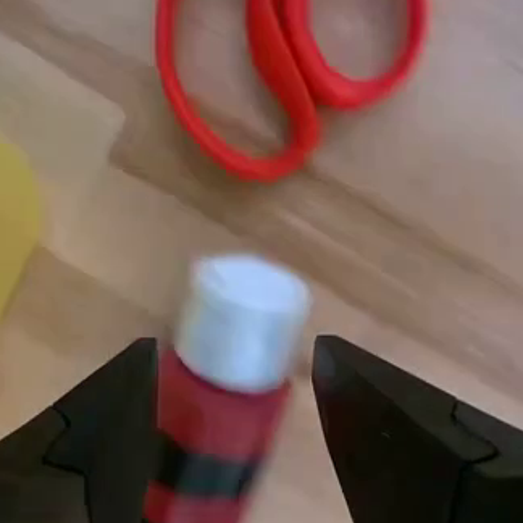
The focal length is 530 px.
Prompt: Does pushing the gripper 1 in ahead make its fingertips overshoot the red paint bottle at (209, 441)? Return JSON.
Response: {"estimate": true}

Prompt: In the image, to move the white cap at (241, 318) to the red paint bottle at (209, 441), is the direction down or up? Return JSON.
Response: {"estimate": "down"}

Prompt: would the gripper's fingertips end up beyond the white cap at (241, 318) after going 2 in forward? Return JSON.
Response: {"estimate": true}

